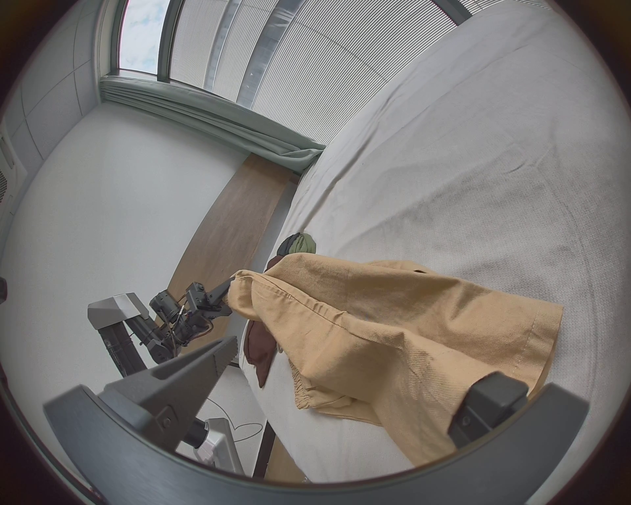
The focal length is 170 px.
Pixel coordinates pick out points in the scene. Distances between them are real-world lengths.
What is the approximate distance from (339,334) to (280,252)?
1.682 feet

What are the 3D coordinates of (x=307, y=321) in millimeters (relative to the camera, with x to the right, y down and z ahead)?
(-10, 86, 203)

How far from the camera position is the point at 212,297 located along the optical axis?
1.013ft

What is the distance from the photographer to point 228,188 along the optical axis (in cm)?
107.2

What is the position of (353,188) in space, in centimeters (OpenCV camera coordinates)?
(10.5, -17.8, 45.0)

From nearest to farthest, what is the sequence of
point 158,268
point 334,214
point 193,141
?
point 334,214 < point 158,268 < point 193,141

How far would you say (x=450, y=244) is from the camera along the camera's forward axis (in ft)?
0.550

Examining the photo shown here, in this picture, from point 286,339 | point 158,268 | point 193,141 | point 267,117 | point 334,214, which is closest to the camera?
point 286,339

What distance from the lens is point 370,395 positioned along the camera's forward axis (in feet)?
0.416

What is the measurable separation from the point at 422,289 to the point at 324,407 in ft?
0.674

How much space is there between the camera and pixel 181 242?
2.833 ft

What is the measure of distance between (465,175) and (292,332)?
308 mm

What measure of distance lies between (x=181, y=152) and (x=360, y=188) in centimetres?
143.0

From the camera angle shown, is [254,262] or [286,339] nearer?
[286,339]

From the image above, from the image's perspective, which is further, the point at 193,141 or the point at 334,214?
the point at 193,141

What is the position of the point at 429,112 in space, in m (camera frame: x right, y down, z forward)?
(0.257, -0.314, 0.268)

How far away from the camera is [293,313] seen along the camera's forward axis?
21.4 cm

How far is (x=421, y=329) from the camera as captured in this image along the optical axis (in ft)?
0.418

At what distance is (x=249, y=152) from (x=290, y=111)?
1.583 ft

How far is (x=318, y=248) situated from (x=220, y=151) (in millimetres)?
1315

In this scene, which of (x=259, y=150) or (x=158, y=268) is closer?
(x=158, y=268)

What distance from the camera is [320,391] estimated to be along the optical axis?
0.192 m

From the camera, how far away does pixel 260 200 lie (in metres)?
1.162
